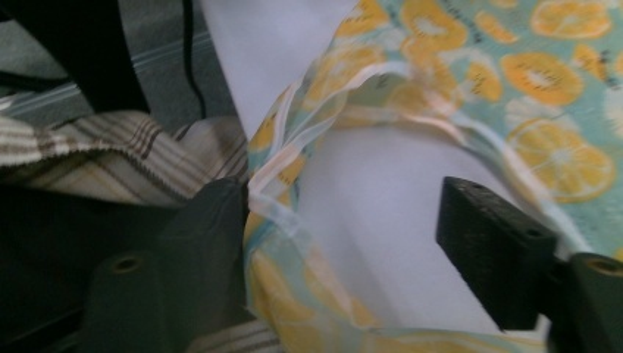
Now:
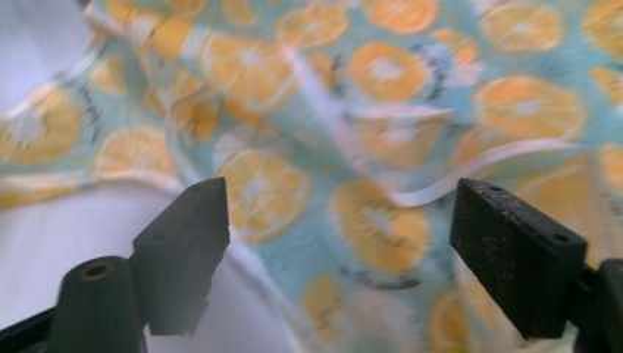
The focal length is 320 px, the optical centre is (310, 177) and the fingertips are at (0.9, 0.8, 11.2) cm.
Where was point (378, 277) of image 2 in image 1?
out of view
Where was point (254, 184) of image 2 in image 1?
[561, 153]
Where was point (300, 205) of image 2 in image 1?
[609, 177]
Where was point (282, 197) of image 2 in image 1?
[591, 169]
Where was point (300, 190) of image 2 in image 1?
[606, 165]
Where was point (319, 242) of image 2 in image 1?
out of view
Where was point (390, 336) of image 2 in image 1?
out of view
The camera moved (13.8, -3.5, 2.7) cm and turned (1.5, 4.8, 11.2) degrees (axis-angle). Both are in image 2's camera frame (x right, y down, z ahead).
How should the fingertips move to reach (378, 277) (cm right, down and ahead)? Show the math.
Match in image 1: out of view, so can't triangulate
Estimated depth: about 13.2 cm
Right of the camera = (x - centre x) * depth / focal length = (378 - 310) * 13.2 / 320 = 2.8 cm
Down from the camera = (y - centre y) * depth / focal length = (277 - 177) * 13.2 / 320 = 4.1 cm
From the fingertips = (right, down, depth) - fingertips = (2.8, 4.1, 13.2) - (0.9, 0.8, 11.2) = (1.9, 3.3, 2.0) cm
Would the fingertips close on that exact spot? no
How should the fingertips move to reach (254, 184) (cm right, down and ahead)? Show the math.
Match in image 1: (561, 153)
Lens distortion: small
Without the rotation = (561, 153) rotated by (-1.5, -4.8, -11.2) degrees = (512, 120)
Shift in x = 512 - 254 = 258 px
Pixels from centre = 512 - 310 = 202 px
Depth = (focal length * move right - pixels from centre * move ahead) / shift = (320 * 13.8 - 202 * 2.7) / 258 = (4416 - 545.4) / 258 = 3870.6 / 258 = 15.0 cm
Right of the camera = (x - centre x) * depth / focal length = (254 - 310) * 15.0 / 320 = -2.6 cm
Down from the camera = (y - centre y) * depth / focal length = (184 - 177) * 15.0 / 320 = 0.3 cm
From the fingertips = (right, down, depth) - fingertips = (-2.6, 0.3, 15.0) - (0.9, 0.8, 11.2) = (-3.5, -0.5, 3.8) cm
Would the fingertips close on that exact spot? no
